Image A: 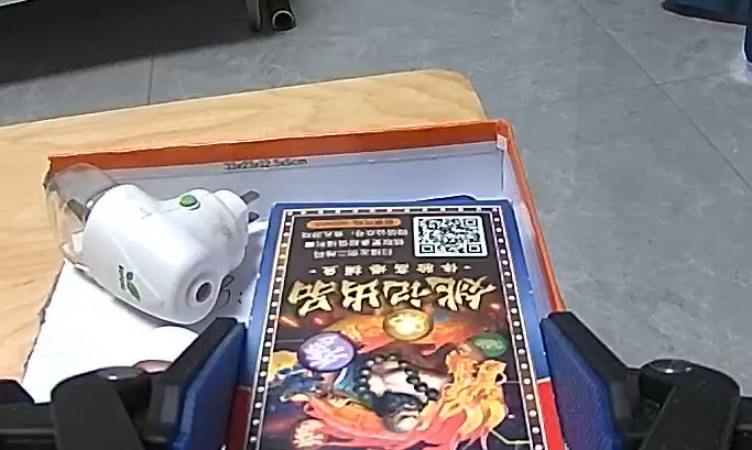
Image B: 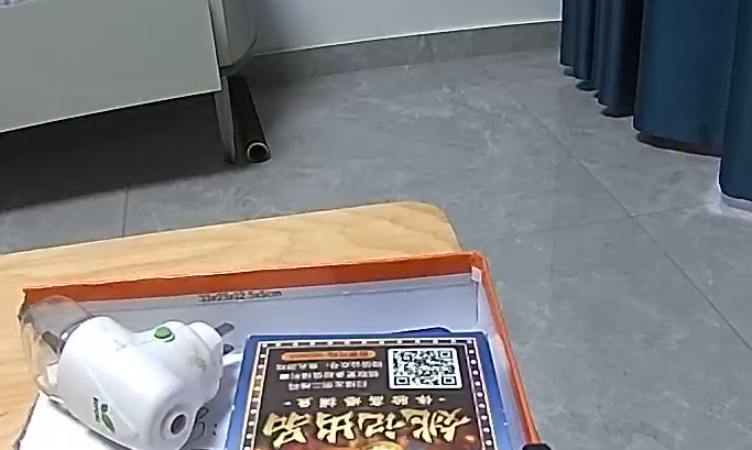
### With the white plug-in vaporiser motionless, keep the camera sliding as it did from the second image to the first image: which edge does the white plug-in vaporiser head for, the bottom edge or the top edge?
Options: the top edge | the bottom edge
the top edge

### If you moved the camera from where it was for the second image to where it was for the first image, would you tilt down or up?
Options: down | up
down

